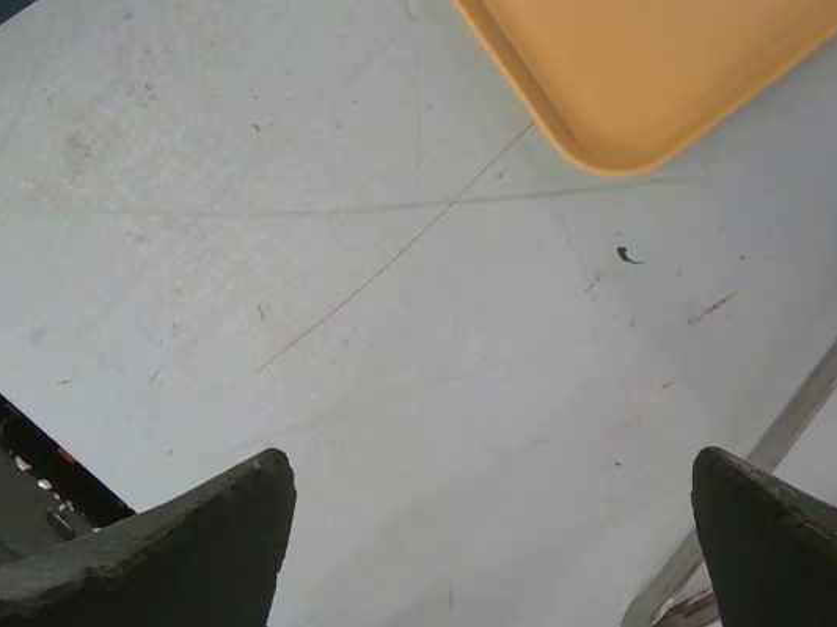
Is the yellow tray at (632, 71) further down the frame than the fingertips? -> no
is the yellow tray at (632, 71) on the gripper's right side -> yes
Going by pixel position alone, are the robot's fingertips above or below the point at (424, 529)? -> above
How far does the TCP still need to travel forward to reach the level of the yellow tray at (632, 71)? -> 18.5 centimeters
